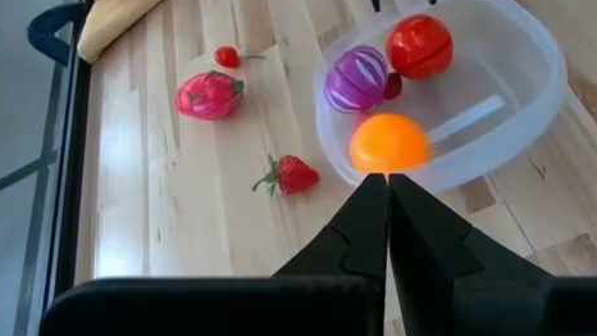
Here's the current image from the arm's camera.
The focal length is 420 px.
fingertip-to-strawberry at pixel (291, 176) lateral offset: left by 6.4 cm
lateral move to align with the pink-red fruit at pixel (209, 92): left by 15.0 cm
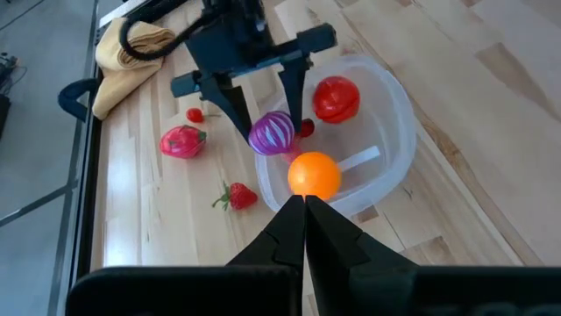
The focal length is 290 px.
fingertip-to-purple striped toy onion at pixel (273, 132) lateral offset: left by 2.0 cm
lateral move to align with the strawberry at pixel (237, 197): left by 6.6 cm
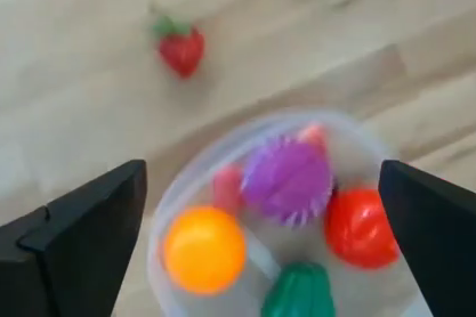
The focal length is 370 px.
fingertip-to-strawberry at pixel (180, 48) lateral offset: left by 4.8 cm
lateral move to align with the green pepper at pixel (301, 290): right by 3.4 cm
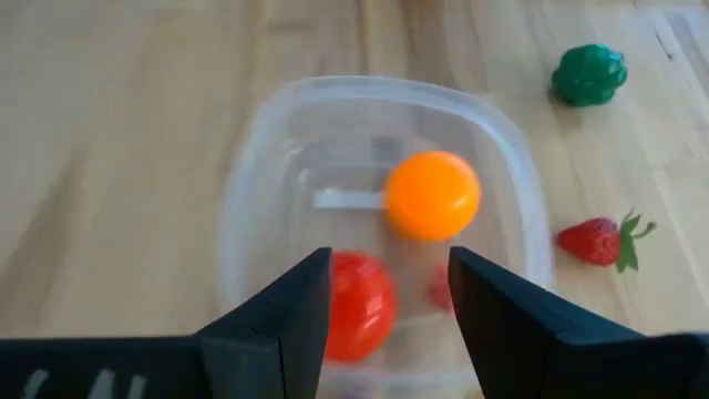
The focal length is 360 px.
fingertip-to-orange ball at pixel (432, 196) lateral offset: right by 2.9 cm
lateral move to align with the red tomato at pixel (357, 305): left by 1.3 cm
